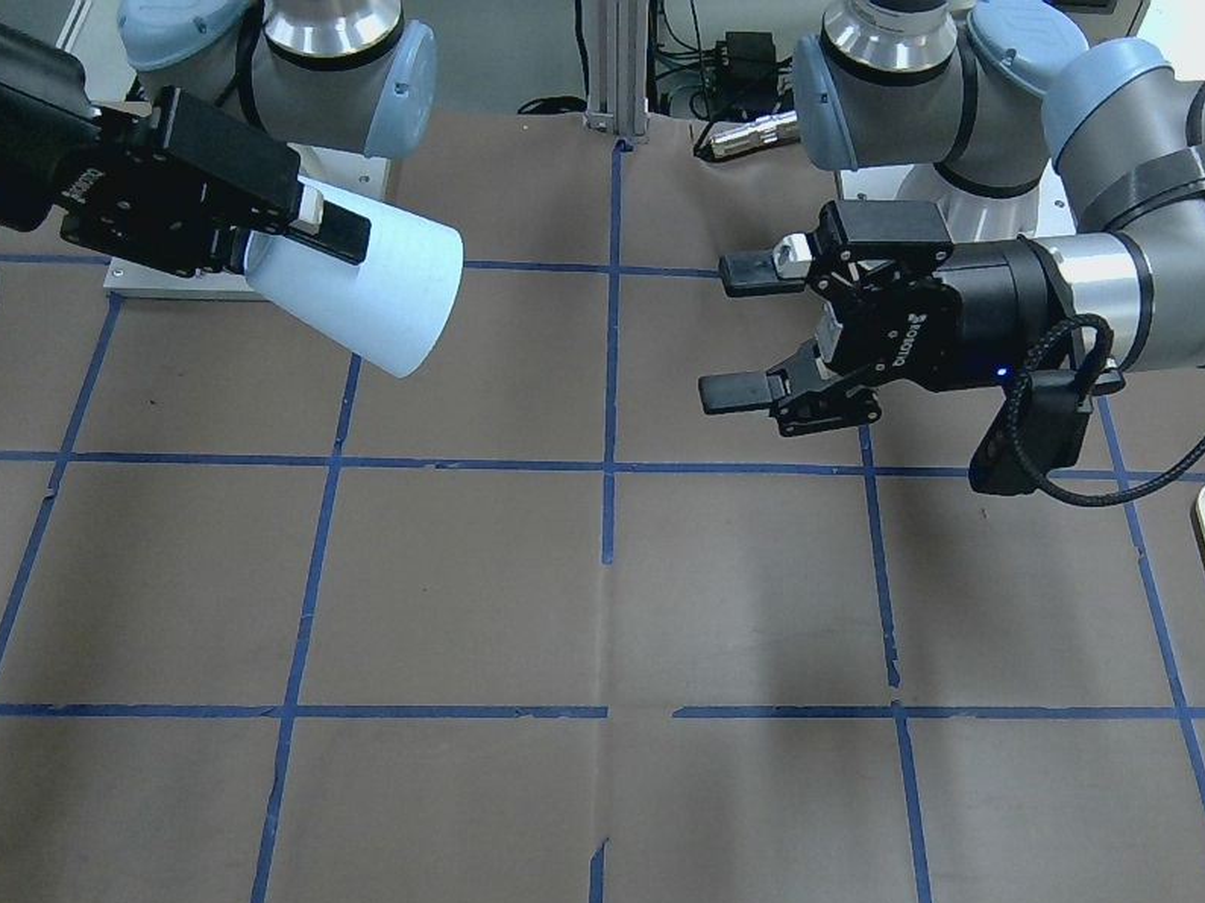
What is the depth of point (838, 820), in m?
0.820
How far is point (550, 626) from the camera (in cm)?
88.9
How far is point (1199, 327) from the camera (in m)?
0.545
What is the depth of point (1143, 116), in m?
0.577
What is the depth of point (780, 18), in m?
2.366
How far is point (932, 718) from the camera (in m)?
0.863
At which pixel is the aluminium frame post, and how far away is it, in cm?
(618, 31), 109.1 cm
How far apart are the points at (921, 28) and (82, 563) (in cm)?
83.4
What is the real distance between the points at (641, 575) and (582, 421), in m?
0.173
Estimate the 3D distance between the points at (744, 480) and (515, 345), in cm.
26.8
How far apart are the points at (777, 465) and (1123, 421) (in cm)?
34.5
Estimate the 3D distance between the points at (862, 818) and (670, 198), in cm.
69.5
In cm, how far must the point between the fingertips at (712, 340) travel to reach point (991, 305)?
13.8
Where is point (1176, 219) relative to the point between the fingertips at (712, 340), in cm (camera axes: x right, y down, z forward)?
24.4, -6.8, 2.1
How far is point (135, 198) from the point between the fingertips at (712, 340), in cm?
26.2
